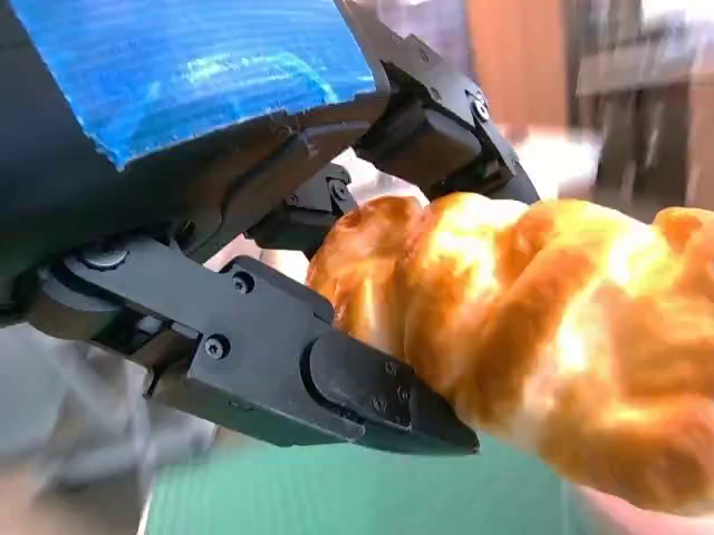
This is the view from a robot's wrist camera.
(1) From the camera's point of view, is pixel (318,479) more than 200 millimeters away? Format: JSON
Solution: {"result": true}
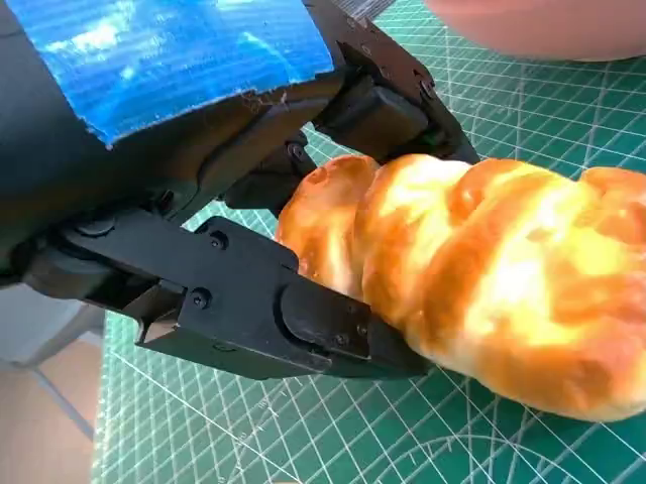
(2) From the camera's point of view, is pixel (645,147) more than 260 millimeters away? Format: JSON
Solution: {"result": false}
